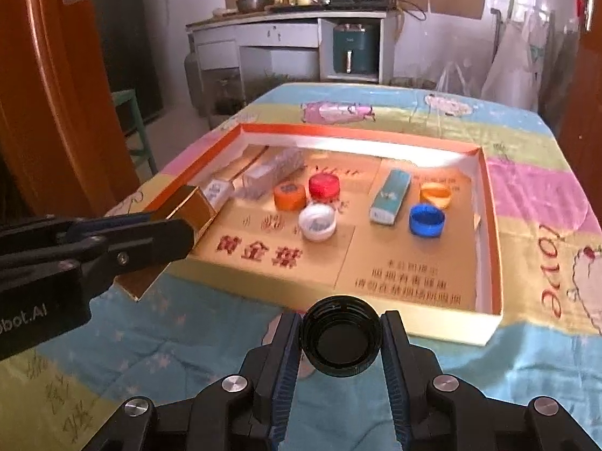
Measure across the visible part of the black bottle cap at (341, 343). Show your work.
Physical size ≈ 3.2 cm
Edges: (341, 295), (341, 377)
Size in pixels = 377 - 295 = 82 px
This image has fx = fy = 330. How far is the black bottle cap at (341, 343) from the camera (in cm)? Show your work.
Distance = focal length × physical size / size in pixels = 330 × 3.2 / 82 = 12.9 cm
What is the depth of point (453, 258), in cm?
25.6
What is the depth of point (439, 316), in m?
0.186
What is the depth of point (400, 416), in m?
0.076
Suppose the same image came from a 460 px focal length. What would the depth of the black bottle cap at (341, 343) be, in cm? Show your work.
Distance = focal length × physical size / size in pixels = 460 × 3.2 / 82 = 18.0 cm
